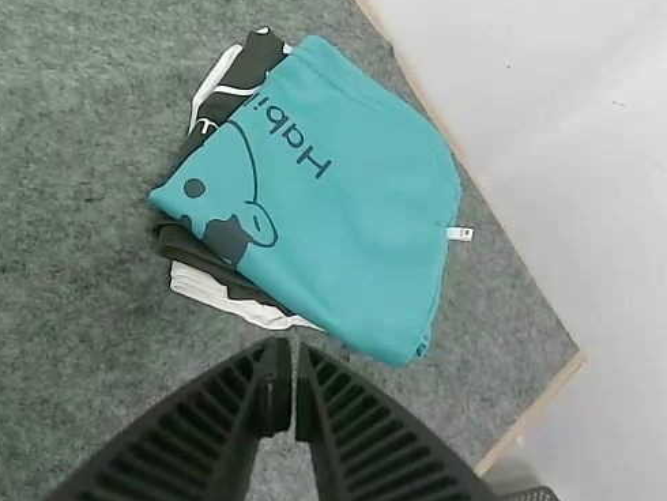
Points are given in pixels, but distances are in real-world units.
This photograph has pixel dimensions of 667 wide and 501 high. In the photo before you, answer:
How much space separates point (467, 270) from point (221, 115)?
21.6 centimetres

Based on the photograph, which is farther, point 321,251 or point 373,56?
point 373,56

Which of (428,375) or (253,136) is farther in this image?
(428,375)

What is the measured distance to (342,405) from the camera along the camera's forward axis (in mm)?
112

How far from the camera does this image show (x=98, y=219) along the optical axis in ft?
1.00

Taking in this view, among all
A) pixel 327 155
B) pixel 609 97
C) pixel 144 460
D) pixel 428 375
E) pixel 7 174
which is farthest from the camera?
pixel 609 97

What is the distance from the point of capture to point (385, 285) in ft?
1.03

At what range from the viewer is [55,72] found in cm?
32.2

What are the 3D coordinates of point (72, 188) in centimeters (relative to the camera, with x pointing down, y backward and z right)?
(-3.1, -30.2, -12.8)

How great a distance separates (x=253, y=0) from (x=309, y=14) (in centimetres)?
5.0

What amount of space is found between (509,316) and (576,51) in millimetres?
199

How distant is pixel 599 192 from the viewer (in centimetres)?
47.6

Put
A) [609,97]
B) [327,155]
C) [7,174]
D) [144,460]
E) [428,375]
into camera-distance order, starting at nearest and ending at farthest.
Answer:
[144,460] < [7,174] < [327,155] < [428,375] < [609,97]

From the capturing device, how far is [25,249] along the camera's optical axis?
0.28m

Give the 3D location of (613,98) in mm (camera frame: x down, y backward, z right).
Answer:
(-109, -443, 201)

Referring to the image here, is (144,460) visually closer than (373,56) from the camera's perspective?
Yes

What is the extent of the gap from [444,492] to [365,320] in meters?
0.21

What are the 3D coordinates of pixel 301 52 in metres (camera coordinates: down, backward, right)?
(-0.114, -0.350, -0.018)

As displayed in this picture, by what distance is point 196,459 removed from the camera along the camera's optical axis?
0.09m

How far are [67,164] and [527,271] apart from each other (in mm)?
349

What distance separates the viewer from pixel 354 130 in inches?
13.64

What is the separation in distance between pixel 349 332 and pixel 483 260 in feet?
0.66

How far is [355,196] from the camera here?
0.33m
